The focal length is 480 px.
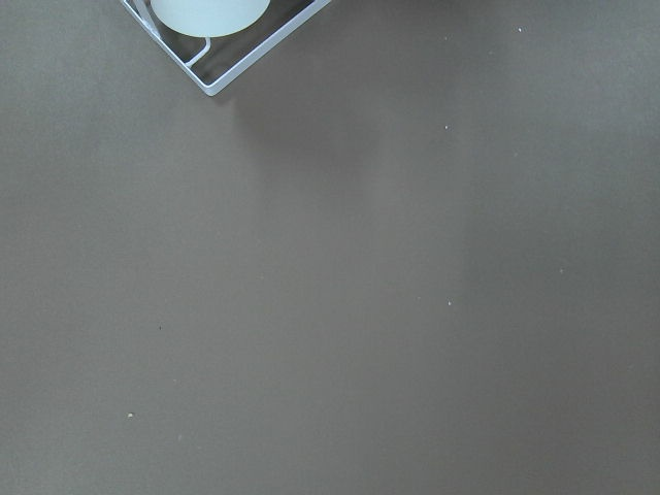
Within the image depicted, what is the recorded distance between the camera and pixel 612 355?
1.192 feet

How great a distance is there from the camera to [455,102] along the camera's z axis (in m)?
0.388

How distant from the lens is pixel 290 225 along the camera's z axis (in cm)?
36.3

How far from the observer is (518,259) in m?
0.371

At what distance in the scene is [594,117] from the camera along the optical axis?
394 millimetres

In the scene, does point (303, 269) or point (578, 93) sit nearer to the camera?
point (303, 269)

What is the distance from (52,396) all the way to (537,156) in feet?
1.327

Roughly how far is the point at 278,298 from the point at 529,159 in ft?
0.746

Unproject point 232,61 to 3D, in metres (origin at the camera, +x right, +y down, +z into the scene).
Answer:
(-0.077, -0.149, 0.377)

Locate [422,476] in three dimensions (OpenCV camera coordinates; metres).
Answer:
(0.065, 0.161, 0.340)

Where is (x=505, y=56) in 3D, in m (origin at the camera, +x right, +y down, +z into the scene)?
(0.145, -0.161, 0.398)

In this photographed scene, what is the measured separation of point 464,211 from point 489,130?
7.2 cm

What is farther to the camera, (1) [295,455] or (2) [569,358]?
(2) [569,358]

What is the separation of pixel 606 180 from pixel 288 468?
331 mm

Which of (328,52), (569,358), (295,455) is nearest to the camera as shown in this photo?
(295,455)

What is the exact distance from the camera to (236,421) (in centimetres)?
33.8

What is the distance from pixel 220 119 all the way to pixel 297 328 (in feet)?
0.564

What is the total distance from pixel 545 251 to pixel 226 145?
10.23 inches

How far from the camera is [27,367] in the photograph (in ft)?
1.095

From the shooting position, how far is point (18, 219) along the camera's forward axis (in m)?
0.350

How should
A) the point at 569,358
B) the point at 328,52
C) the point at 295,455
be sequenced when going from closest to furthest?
the point at 295,455, the point at 569,358, the point at 328,52

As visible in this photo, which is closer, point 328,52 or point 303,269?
point 303,269

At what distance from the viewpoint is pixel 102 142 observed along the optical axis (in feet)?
1.191
